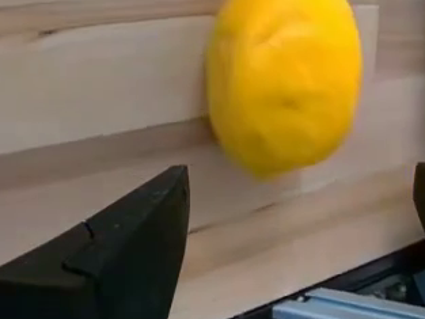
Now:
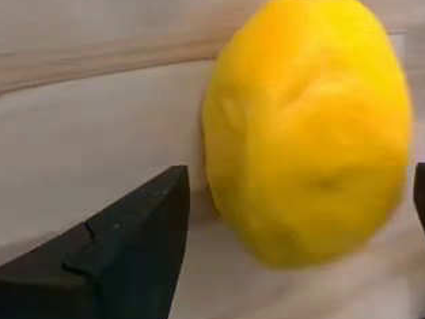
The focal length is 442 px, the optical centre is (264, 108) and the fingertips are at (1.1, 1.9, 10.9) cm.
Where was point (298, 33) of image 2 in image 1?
out of view
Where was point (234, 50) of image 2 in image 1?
[228, 6]
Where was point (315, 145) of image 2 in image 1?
[281, 74]
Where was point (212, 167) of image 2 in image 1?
[211, 95]
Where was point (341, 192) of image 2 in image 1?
[302, 110]
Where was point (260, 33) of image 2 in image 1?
out of view
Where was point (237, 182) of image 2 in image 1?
[224, 101]
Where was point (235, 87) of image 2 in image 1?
[225, 33]
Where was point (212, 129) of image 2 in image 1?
[211, 66]
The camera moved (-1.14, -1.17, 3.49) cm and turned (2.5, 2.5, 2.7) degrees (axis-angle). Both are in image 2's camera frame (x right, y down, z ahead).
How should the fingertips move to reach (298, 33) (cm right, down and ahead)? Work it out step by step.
Same point in image 1: out of view, so can't triangulate
Estimated depth ≈ 9.2 cm
Right of the camera = (x - centre x) · depth / focal length = (298 - 264) · 9.2 / 442 = 0.7 cm
Down from the camera = (y - centre y) · depth / focal length = (33 - 108) · 9.2 / 442 = -1.6 cm
Offset = (right, down, depth) - fingertips = (0.7, -1.6, 9.2) - (1.1, 1.9, 10.9) = (-0.4, -3.5, -1.7) cm
Between the fingers? no
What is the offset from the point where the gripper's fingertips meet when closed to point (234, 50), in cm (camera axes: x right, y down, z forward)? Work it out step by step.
Same point in image 1: (228, 6)
Lens distortion: small
With the camera's turn undone = (228, 6) rotated by (-2.5, -2.5, -2.7) degrees = (205, 28)
Disparity in x = 205 - 234 = -29 px
Pixels from centre = 205 - 264 = -59 px
Depth = (focal length · move right - pixels from centre · move ahead) / disparity = (442 · (-1.14) - (-59) · 3.49) / (-29) = (-503.88 - (-205.91)) / (-29) = -297.97 / (-29) = 10.3 cm
Right of the camera = (x - centre x) · depth / focal length = (234 - 264) · 10.3 / 442 = -0.7 cm
Down from the camera = (y - centre y) · depth / focal length = (50 - 108) · 10.3 / 442 = -1.4 cm
Offset = (right, down, depth) - fingertips = (-0.7, -1.4, 10.3) - (1.1, 1.9, 10.9) = (-1.8, -3.3, -0.6) cm
Between the fingers? no
